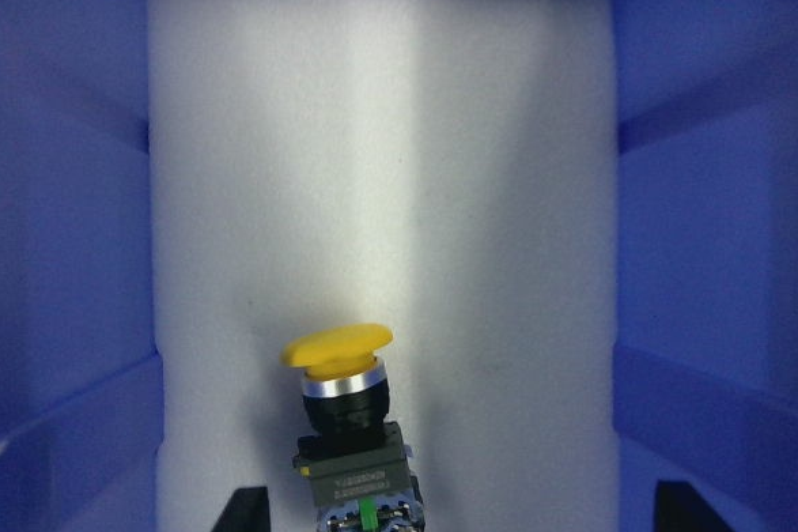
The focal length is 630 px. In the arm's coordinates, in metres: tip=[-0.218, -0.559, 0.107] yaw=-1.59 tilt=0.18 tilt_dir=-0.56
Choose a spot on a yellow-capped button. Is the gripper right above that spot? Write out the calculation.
Yellow-capped button: pixel (337, 353)
Spot straight below the gripper: (421, 426)
Gap right in the picture ≈ -0.032 m
Gap up in the picture ≈ 0.033 m
Picture right, in the arm's axes = (cos(yaw), sin(yaw)) = (cos(-1.59), sin(-1.59)) = (-0.019, -1.000)
Picture up, in the arm's axes = (-sin(yaw), cos(yaw)) = (1.000, -0.019)
Move = gap right × picture right + gap up × picture up = -0.032 × (-0.019, -1.000) + 0.033 × (1.000, -0.019) = (0.034, 0.031) m
New position = tip + move = (-0.218, -0.559) + (0.034, 0.031) = (-0.184, -0.528) m
Length of the move = √(0.034² + 0.031²) = 0.046 m
Lined up (within 0.02 m)? 0.046 ≥ 0.02, so no
